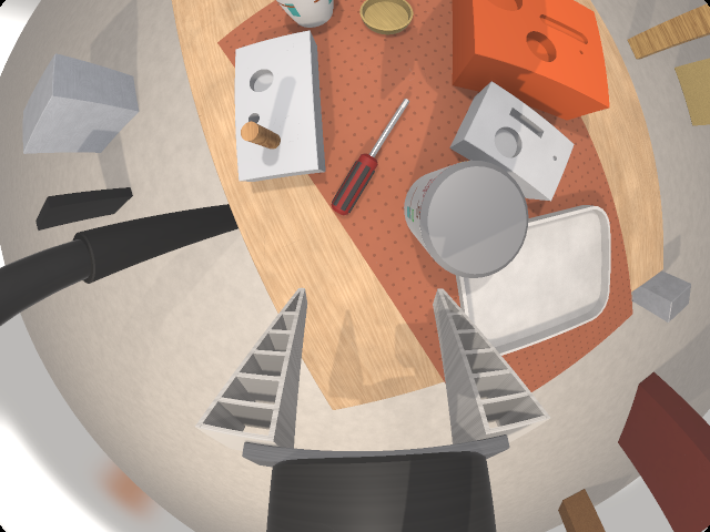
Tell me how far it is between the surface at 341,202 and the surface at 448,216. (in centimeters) 11.8
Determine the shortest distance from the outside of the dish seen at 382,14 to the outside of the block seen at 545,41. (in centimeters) 4.4
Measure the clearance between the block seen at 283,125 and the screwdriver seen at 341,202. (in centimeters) 2.1
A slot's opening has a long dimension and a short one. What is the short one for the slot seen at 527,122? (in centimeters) 0.9
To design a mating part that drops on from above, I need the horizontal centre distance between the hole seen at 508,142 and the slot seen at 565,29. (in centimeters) 13.8
